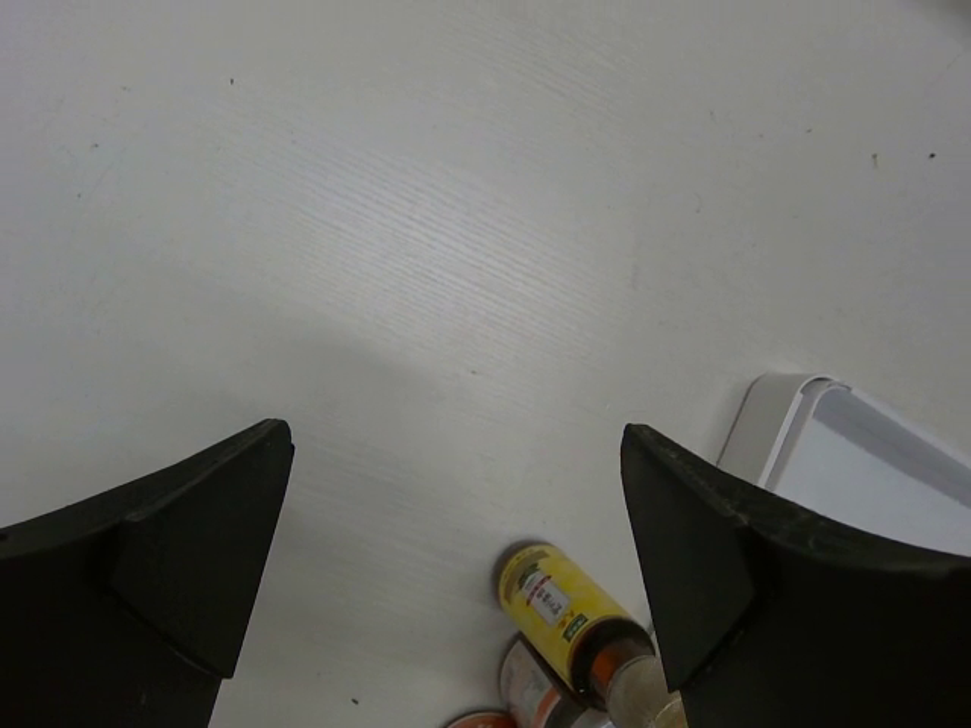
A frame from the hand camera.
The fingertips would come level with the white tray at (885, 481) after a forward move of 106 mm.
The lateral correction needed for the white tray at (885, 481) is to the right.
